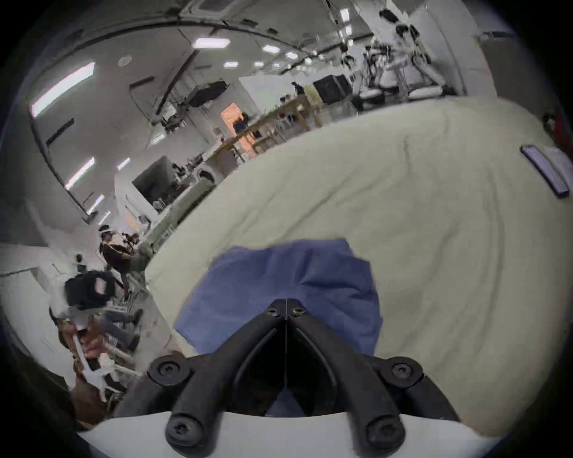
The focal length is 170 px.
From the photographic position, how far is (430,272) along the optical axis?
122 mm

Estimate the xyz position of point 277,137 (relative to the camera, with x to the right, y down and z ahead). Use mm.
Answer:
(-184, -1752, 2942)

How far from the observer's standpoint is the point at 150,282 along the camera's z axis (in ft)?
1.795

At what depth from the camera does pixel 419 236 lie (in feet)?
0.519

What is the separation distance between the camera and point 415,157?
25.3cm

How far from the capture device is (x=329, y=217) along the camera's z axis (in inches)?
10.53

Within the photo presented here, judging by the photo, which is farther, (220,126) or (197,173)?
(220,126)

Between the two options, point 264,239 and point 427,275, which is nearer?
point 427,275

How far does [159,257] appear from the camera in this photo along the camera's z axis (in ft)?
2.448

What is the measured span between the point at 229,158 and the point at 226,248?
285.6 cm

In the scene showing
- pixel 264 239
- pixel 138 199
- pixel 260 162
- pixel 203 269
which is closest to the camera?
pixel 264 239

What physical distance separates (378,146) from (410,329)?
41.8 centimetres

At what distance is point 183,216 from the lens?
1806mm

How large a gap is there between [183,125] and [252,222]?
8.816 meters

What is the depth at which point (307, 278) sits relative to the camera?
0.611 ft

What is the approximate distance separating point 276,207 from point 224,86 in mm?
8001

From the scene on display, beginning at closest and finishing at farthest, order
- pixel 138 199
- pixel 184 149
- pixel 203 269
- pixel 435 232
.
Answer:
1. pixel 435 232
2. pixel 203 269
3. pixel 138 199
4. pixel 184 149

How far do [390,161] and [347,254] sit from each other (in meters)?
0.240

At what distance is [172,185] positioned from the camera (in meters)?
5.952

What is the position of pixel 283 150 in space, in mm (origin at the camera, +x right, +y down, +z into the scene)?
(-17, -439, 881)

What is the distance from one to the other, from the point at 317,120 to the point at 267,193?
2138mm

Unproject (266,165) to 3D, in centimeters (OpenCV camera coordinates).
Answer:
(-10.1, -31.5, 79.6)

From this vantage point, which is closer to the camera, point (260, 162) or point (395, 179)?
point (395, 179)
